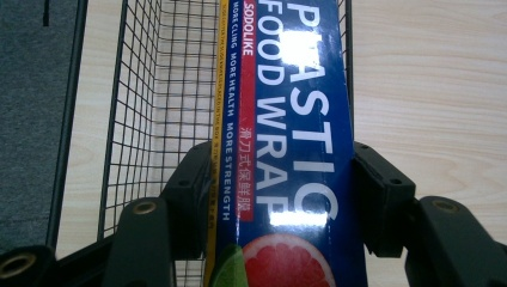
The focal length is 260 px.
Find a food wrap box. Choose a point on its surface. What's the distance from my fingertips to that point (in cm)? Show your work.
Where the fingertips would meet: at (275, 160), depth ≈ 11.4 cm
Food wrap box: at (286, 242), depth ≈ 7.1 cm
Ahead = object depth - fingertip depth = 7.1 - 11.4 = -4.3 cm
Right of the fingertips ≈ -0.1 cm
Down from the fingertips ≈ 1.9 cm
Straight-line distance = sqrt(ahead^2 + right^2 + down^2) = sqrt((-4.3)^2 + (-0.1)^2 + 1.9^2) = 4.7 cm
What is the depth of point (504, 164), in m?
0.260
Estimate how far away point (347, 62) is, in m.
0.172
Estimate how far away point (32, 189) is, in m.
0.851
